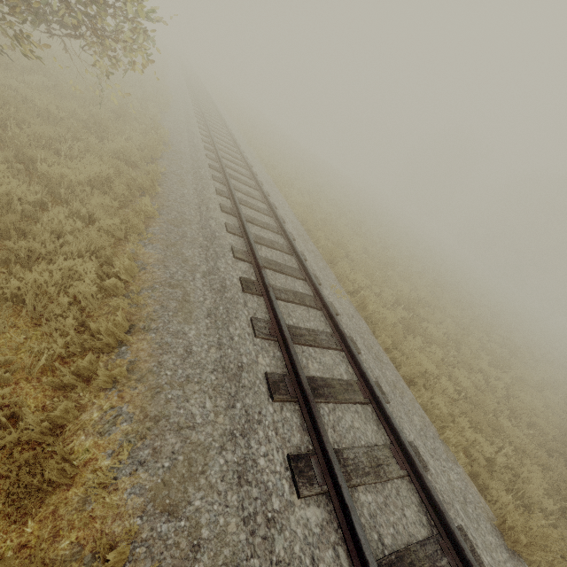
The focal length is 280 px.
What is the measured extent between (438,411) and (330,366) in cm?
345

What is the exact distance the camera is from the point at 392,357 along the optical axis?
748cm

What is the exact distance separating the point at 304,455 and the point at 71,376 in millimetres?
2743

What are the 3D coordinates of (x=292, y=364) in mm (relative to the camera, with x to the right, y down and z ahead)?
(141, 1229, 4297)

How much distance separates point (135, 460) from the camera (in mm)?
2691

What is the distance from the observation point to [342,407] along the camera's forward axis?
14.3 feet

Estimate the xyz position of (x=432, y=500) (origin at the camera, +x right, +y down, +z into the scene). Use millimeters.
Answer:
(1939, 2813, 3682)

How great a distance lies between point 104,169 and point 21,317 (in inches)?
156

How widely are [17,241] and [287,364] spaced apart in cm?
424

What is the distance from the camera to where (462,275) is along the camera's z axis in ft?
90.2

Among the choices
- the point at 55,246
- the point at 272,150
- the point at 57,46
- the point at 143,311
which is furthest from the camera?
the point at 272,150

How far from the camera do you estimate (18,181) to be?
194 inches

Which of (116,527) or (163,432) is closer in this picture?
(116,527)

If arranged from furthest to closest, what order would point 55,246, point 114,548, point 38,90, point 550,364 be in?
1. point 550,364
2. point 38,90
3. point 55,246
4. point 114,548

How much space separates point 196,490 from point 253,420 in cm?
93

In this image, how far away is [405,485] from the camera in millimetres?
3861

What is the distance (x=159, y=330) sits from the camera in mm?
3871

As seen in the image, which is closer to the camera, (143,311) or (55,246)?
(143,311)

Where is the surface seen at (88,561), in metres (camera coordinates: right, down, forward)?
(-1.51, 2.14, 2.19)

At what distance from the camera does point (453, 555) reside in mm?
3357

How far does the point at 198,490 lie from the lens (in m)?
2.69

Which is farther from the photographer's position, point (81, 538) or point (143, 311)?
point (143, 311)

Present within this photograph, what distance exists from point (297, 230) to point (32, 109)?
26.1 ft
